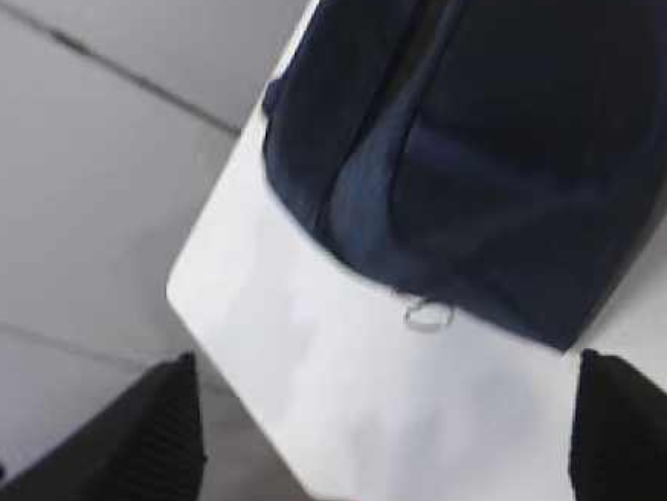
Q: Who's closer to the camera, the spot at (469, 280) or the spot at (324, 321)? Reply in plain English.
A: Measured from the camera, the closer of the spot at (469, 280) and the spot at (324, 321) is the spot at (469, 280).
Q: Who's closer to the camera, the bag located at (509, 122) or the spot at (284, 338)? Reply in plain English.
A: Measured from the camera, the closer of the bag located at (509, 122) and the spot at (284, 338) is the bag located at (509, 122).
Q: Who's closer to the camera, the spot at (431, 6) or the spot at (260, 252)? Reply in plain English.
A: Measured from the camera, the closer of the spot at (431, 6) and the spot at (260, 252) is the spot at (431, 6).
Q: Who's closer to the camera, the spot at (302, 402) or the spot at (272, 148)? Reply in plain English.
A: Measured from the camera, the closer of the spot at (302, 402) and the spot at (272, 148) is the spot at (272, 148).
Q: Tell me the distance between the bag located at (509, 122) and the spot at (324, 321). Reply in plain English.
A: The bag located at (509, 122) and the spot at (324, 321) are 328 mm apart.
Q: Find the real distance, not the image one, between the spot at (260, 252) and the spot at (469, 280). Reply in plain English.
A: A string stretched from the spot at (260, 252) to the spot at (469, 280) would measure 410 mm.
